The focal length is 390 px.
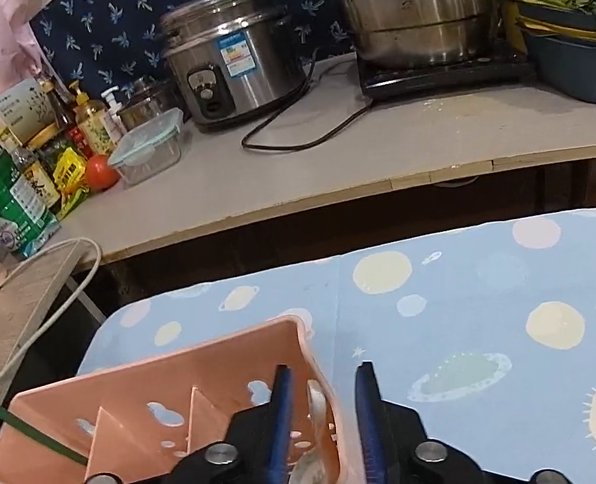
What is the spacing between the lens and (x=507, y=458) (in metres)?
0.187

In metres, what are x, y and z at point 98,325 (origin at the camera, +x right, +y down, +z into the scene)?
(-0.342, 0.134, 0.602)

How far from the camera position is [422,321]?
0.972ft

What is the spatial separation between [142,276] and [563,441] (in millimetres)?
618

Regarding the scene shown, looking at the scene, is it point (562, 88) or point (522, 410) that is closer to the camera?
point (522, 410)

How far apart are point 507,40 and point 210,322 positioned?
637 mm

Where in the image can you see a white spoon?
(308, 470)

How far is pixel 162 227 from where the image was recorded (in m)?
0.517

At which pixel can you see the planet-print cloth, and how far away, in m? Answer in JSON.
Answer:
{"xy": [542, 298], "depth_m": 0.266}

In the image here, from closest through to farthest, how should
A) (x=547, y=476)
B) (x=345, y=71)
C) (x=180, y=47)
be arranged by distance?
(x=547, y=476), (x=180, y=47), (x=345, y=71)

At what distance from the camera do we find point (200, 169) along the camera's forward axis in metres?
0.625

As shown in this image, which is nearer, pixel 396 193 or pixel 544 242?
pixel 544 242

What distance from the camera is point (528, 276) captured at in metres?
0.287

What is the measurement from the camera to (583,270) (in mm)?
268

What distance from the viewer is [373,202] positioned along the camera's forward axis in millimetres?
473

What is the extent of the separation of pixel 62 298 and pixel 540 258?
58.7 cm

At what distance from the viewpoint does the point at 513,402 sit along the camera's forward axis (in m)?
0.215

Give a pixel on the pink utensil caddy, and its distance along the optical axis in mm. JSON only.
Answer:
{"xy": [167, 426], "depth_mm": 191}

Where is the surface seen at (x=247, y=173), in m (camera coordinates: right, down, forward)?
(-0.071, -0.096, 0.546)

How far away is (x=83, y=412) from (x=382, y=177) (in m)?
0.361
